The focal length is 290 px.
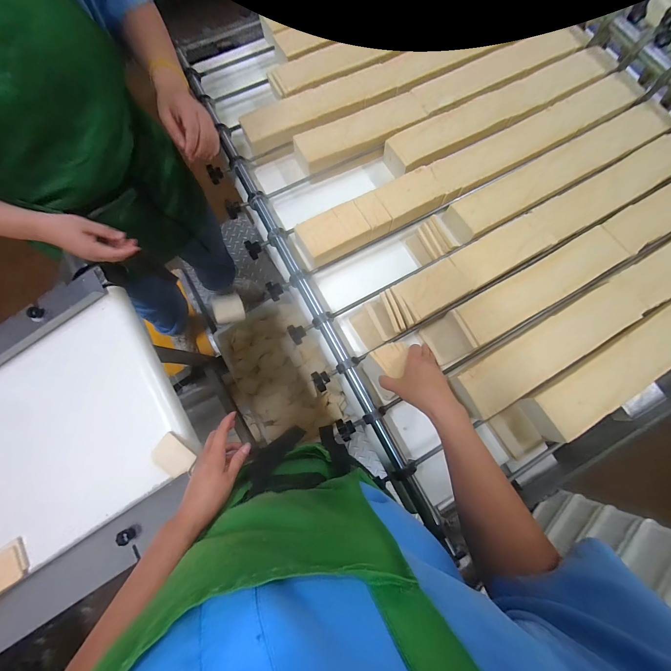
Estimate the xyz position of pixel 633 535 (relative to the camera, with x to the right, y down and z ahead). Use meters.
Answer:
(1.016, 0.681, 0.987)

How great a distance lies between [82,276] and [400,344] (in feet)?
2.20

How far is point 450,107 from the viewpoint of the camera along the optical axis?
0.61m

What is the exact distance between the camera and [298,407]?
1.26 metres

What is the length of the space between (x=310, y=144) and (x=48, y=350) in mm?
726

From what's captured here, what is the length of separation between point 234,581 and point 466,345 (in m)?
0.46

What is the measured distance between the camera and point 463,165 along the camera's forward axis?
57.9 cm

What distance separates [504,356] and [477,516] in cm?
25.7

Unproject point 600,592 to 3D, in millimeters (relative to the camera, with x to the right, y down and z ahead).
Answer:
(197, 190, 215)

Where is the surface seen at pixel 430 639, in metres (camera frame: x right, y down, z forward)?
(0.047, 0.152, 0.145)

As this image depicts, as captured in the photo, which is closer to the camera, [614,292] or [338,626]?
[338,626]

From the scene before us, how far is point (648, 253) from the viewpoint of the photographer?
0.52 metres

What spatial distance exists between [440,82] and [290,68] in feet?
1.09

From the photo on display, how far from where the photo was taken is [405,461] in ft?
1.48

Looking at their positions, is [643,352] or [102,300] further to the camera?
[102,300]

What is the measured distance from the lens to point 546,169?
577 mm

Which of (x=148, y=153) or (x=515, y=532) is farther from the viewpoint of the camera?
(x=148, y=153)

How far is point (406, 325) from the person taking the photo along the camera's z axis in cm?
49.9

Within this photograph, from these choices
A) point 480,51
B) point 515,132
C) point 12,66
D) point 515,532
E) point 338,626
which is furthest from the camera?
point 480,51

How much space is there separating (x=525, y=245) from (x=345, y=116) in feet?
1.47

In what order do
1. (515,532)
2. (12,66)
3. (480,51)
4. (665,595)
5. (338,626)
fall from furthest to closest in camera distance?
1. (665,595)
2. (480,51)
3. (12,66)
4. (515,532)
5. (338,626)

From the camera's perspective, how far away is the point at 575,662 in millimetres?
152

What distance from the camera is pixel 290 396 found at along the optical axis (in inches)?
49.31
